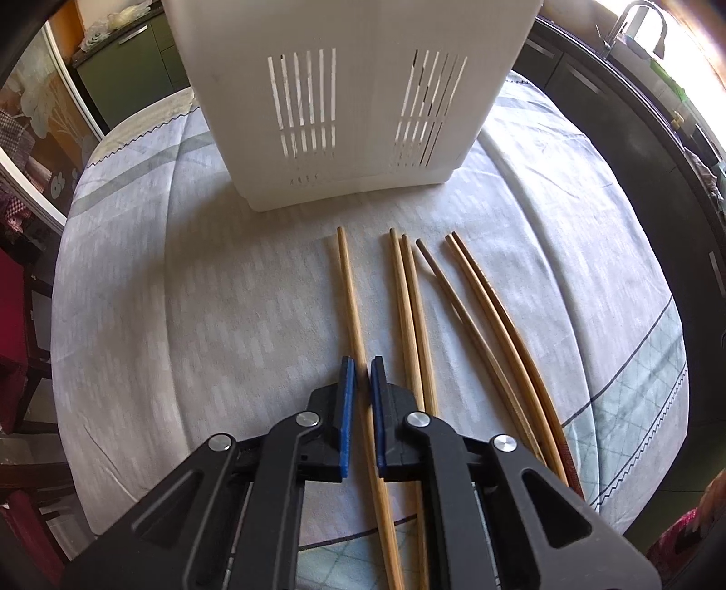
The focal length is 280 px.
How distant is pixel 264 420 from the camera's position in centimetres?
12.0

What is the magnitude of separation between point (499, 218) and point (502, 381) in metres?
0.106

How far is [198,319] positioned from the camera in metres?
0.133

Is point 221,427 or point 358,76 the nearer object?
point 358,76

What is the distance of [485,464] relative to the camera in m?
0.062

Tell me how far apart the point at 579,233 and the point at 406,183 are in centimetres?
15.1

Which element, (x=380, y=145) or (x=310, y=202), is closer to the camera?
(x=380, y=145)

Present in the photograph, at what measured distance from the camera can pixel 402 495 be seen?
11.2cm

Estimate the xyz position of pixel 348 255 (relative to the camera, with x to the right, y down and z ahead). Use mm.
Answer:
(-6, -22, 146)

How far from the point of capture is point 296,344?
0.133 meters

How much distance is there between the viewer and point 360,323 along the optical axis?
0.137 meters

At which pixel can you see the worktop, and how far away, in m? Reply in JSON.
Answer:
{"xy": [181, 295], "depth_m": 0.136}

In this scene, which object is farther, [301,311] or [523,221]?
[523,221]

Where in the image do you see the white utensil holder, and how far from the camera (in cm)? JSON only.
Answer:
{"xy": [345, 104], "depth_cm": 9.5}

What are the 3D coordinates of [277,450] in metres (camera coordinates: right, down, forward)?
(-0.022, 0.041, 0.064)

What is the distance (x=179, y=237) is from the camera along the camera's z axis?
0.482 ft

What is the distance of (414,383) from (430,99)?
13.2cm

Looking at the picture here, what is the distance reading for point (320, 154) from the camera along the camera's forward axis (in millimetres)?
121

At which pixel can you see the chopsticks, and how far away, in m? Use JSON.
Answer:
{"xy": [476, 334], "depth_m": 0.137}

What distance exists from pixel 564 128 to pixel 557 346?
0.285 metres
